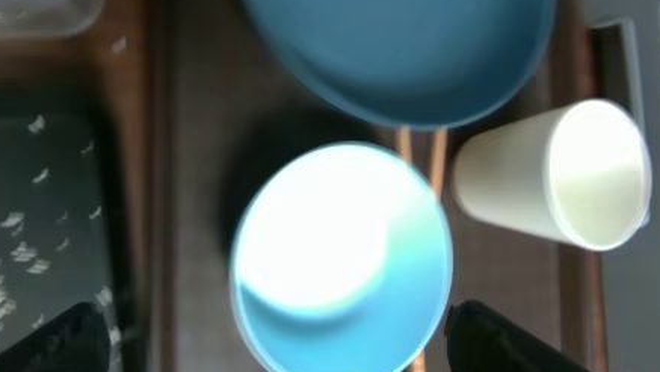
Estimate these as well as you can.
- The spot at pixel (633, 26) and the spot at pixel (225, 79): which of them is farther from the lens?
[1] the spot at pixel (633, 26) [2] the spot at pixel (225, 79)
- 1
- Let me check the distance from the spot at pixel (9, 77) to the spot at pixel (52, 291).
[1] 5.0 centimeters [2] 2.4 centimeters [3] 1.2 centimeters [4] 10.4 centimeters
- 4
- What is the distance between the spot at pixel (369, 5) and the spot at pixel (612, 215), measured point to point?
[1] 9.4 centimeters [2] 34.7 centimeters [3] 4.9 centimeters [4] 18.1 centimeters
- 4
